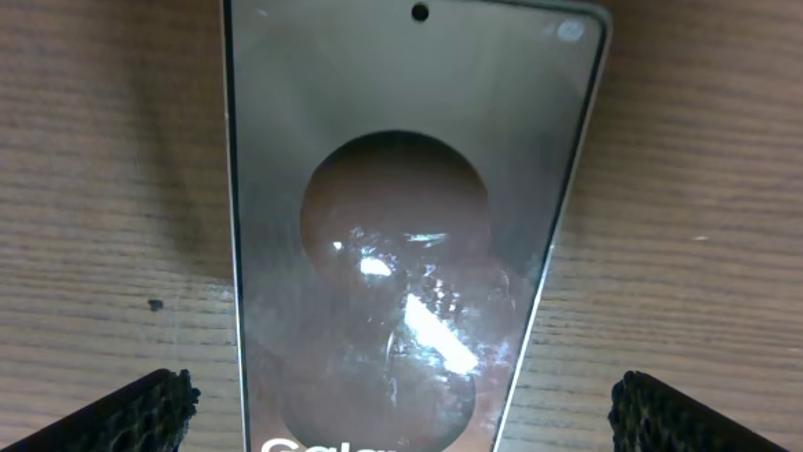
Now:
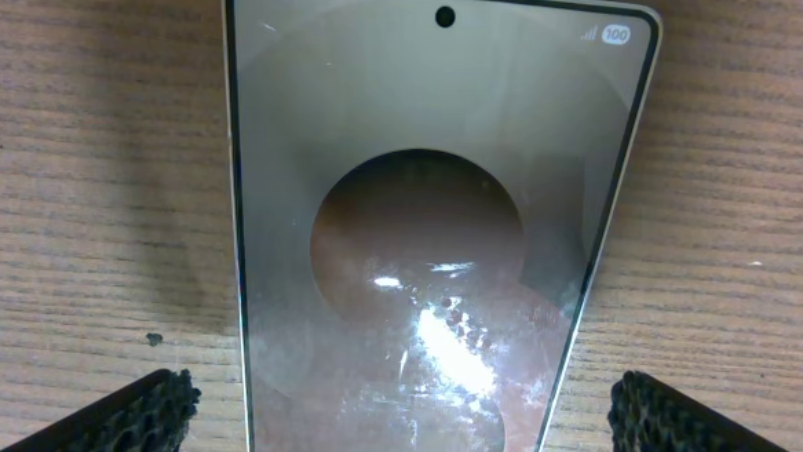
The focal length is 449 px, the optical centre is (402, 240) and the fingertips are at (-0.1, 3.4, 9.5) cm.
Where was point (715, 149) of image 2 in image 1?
[662, 135]
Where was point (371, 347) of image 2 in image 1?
[354, 311]
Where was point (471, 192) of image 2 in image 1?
[445, 169]
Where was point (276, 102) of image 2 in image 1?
[272, 87]
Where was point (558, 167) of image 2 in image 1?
[522, 149]
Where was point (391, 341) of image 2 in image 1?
[373, 305]
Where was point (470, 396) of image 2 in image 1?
[444, 356]
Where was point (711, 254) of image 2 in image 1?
[661, 229]
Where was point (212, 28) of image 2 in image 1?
[212, 18]
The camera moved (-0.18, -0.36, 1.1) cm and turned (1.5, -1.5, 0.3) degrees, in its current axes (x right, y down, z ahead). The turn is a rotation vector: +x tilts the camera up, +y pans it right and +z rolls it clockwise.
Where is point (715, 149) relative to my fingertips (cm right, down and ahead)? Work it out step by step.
Same point in image 1: (662, 135)
Lens distortion: small
With the camera's turn undone = (662, 135) rotated by (-1.5, 1.5, -0.3) degrees = (676, 144)
Shift in x = 676 - 715 = -39 px
Pixels from centre = 676 - 402 = 274 px
Depth = (focal length * move right - pixels from centre * move ahead) / shift = (449 * (-0.18) - 274 * 1.1) / (-39) = (-80.82 - 301.4) / (-39) = -382.22 / (-39) = 9.8 cm
Right of the camera = (x - centre x) * depth / focal length = (715 - 402) * 9.8 / 449 = 6.8 cm
Down from the camera = (y - centre y) * depth / focal length = (149 - 240) * 9.8 / 449 = -2.0 cm
Offset = (right, down, depth) - fingertips = (6.8, -2.0, 9.8) - (-0.1, 3.4, 9.5) = (6.9, -5.4, 0.3) cm
Between the fingers? no
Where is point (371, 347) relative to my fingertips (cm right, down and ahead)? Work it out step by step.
Same point in image 1: (354, 311)
Lens distortion: small
With the camera's turn undone = (354, 311) rotated by (-1.5, 1.5, -0.3) degrees = (366, 323)
Shift in y = 323 - 347 = -24 px
Pixels from centre = 323 - 240 = 83 px
Depth = (focal length * move down - pixels from centre * move ahead) / shift = (449 * (-0.36) - 83 * 1.1) / (-24) = (-161.64 - 91.3) / (-24) = -252.94 / (-24) = 10.5 cm
Right of the camera = (x - centre x) * depth / focal length = (371 - 402) * 10.5 / 449 = -0.7 cm
Down from the camera = (y - centre y) * depth / focal length = (347 - 240) * 10.5 / 449 = 2.5 cm
Offset = (right, down, depth) - fingertips = (-0.7, 2.5, 10.5) - (-0.1, 3.4, 9.5) = (-0.6, -0.9, 1.0) cm
Between the fingers? maybe
